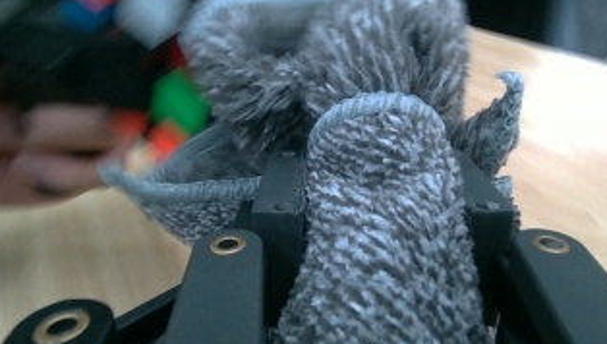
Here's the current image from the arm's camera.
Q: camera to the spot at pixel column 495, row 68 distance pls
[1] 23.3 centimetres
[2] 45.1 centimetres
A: 2
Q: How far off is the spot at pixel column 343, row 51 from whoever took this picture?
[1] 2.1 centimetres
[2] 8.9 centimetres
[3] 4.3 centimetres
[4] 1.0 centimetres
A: 2
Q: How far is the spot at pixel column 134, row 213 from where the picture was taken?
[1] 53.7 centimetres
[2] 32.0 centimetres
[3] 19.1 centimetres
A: 2
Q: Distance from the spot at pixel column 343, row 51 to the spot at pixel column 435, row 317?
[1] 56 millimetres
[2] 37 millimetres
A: 1
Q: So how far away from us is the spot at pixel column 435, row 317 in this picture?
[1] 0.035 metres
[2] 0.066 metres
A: 2
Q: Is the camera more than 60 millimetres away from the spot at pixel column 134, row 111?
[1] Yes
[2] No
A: 1
